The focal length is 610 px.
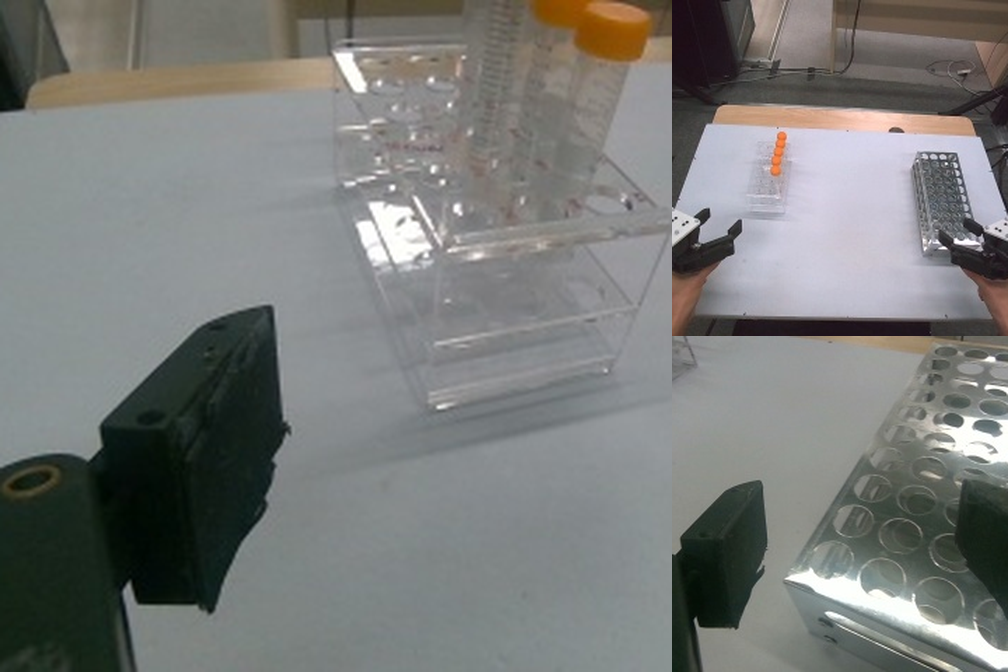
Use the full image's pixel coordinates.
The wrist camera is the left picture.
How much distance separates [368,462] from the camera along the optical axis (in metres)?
0.206

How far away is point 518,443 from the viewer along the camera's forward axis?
20.8cm

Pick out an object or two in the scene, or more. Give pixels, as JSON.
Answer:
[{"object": "clear plastic rack", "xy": [508, 265]}]

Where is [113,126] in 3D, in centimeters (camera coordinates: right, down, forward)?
(-12.7, -12.1, 37.5)

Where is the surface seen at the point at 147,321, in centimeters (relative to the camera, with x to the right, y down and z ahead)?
(-7.5, -0.6, 26.0)

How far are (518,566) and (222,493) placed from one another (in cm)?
13.1

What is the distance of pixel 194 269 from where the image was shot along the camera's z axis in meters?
0.282

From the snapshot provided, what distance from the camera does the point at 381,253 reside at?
0.285m

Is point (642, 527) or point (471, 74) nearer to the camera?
point (642, 527)

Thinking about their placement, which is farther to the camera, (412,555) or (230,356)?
(412,555)

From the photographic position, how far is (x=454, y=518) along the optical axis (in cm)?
19.0

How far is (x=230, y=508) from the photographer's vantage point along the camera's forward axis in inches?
3.19

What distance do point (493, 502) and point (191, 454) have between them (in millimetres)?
145

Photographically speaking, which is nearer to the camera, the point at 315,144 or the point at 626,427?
the point at 626,427

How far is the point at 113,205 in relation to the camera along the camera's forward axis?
31.9cm

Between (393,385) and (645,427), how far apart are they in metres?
0.095

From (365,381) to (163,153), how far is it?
0.201 m

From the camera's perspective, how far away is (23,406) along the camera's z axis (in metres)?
0.230
